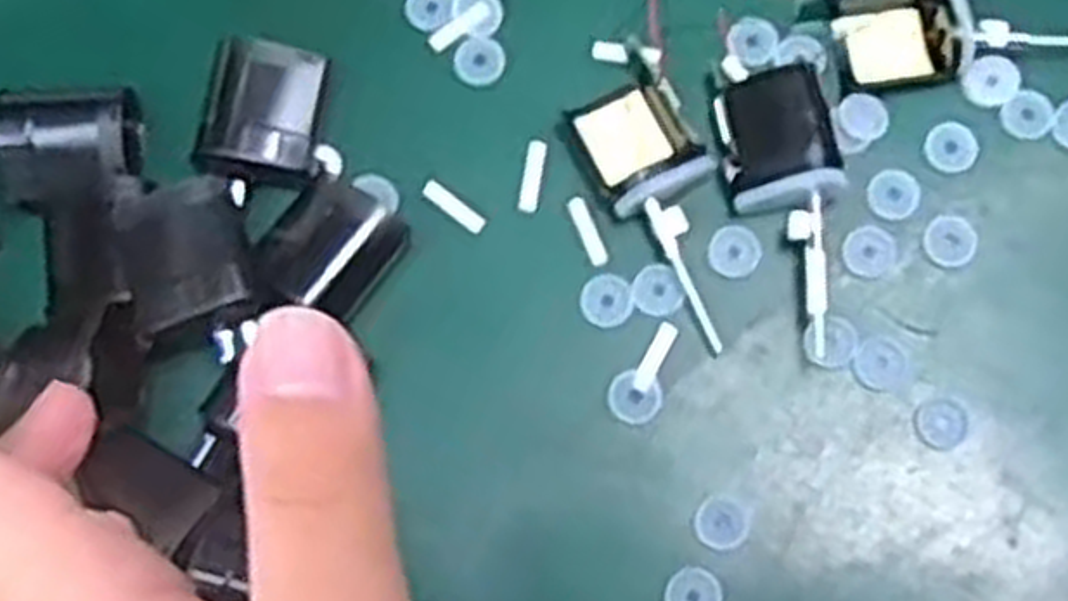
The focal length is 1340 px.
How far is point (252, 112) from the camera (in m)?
0.43
